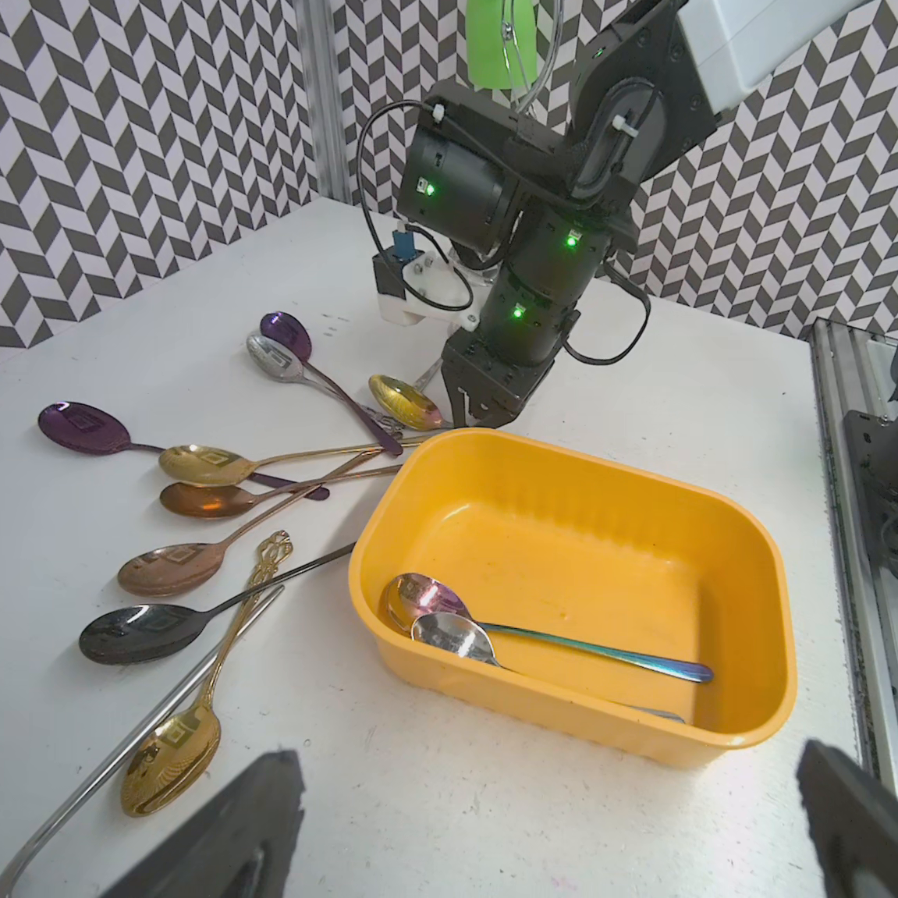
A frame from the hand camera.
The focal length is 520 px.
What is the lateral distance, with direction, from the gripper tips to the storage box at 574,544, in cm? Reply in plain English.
The sideways correction needed to align the end effector with the storage box at 574,544 is 4.3cm to the right.

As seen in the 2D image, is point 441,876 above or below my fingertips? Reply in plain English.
Point 441,876 appears below the fingertips in the 2D image.

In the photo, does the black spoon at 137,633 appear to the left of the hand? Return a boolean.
True

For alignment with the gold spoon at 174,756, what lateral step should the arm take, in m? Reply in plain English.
With respect to the gripper tips, the lateral displacement of the gold spoon at 174,756 is 0.166m to the left.

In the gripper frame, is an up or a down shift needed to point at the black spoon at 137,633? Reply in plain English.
For pointing at the black spoon at 137,633, the required vertical shift in gripper coordinates is down.

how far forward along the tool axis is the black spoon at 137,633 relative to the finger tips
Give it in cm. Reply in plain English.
Along where the gripper points, the separation between its tips and the black spoon at 137,633 is 15.2cm.

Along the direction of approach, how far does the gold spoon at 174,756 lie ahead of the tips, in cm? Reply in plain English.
The forward offset of the gold spoon at 174,756 from the gripper's fingertips along the gripper's axis is 10.2cm.

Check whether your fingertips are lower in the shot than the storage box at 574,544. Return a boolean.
True.

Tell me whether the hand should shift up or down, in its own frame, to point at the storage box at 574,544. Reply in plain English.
To aim directly at the storage box at 574,544, the end effector must shift, in its own frame, down.

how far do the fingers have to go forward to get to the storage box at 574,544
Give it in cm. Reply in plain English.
The fingertips would draw even with the storage box at 574,544 after a forward move of 25.6cm.

